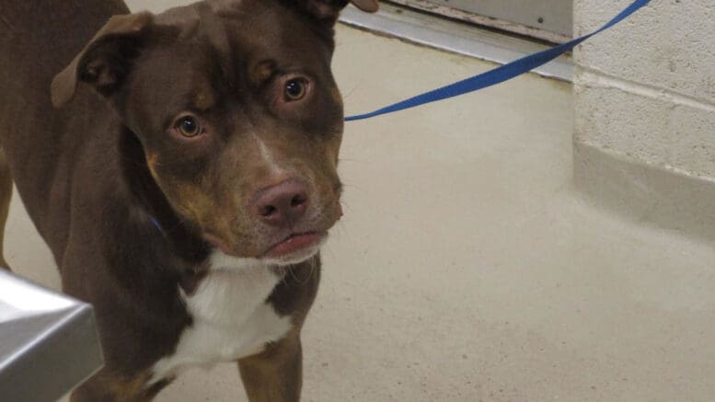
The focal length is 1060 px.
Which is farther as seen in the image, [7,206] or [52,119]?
[7,206]

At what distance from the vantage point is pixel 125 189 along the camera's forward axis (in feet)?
6.61

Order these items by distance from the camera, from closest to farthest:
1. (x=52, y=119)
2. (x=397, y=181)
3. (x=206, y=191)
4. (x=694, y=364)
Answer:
(x=206, y=191) < (x=52, y=119) < (x=694, y=364) < (x=397, y=181)

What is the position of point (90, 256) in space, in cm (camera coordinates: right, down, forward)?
(-53, 11, 210)

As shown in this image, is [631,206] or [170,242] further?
[631,206]

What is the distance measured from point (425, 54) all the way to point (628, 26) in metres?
1.28

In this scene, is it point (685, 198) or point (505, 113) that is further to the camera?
point (505, 113)

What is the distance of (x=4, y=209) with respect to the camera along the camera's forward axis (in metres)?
3.08

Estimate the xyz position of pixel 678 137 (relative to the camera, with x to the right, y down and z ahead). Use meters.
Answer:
(0.95, -0.19, 3.13)

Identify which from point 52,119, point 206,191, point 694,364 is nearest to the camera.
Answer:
point 206,191

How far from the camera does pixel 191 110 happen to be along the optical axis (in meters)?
1.84

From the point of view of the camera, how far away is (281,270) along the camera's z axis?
2154 millimetres

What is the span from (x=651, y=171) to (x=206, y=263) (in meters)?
1.70

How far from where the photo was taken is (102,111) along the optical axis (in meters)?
2.29

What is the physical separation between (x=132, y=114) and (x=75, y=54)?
628mm

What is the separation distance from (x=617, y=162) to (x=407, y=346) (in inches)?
36.1

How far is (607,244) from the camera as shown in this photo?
3.27 m

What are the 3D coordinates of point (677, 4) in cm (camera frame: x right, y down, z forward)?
(88, -54, 292)

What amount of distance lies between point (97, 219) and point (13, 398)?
1.36 metres

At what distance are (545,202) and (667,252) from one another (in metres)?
0.43

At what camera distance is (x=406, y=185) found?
3.57m

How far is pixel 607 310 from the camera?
3031mm

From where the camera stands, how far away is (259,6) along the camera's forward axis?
1.96 meters
